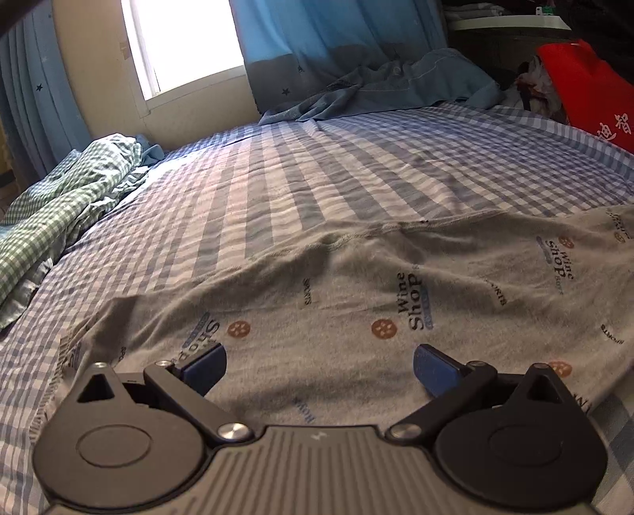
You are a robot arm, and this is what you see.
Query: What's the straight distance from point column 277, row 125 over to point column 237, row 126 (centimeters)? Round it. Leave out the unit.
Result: 34
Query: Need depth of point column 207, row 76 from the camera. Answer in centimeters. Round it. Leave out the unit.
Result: 100
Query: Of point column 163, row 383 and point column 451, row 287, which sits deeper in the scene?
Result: point column 451, row 287
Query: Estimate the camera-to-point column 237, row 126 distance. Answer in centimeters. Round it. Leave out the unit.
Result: 116
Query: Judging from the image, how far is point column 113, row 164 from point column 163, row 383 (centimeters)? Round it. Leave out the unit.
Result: 87
